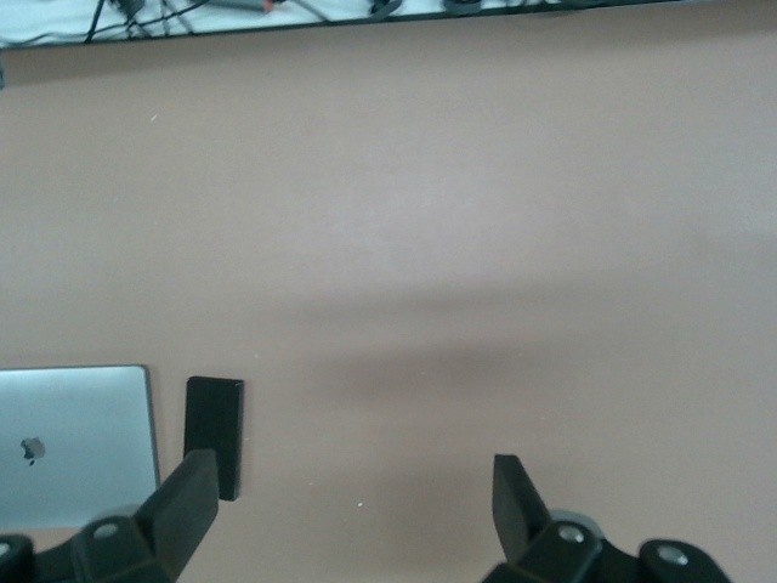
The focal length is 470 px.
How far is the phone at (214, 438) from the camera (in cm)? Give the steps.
Real size ≈ 7.3 cm
Edge pixels: (185, 437), (241, 439)
Size in the image = sqrt((241 - 185)^2 + (439 - 437)^2) = 56 px
Distance = focal length * real size / size in the image = 470 * 7.3 / 56 = 61.3 cm
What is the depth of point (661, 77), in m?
0.545
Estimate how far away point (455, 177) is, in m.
0.564
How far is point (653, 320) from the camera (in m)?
0.571
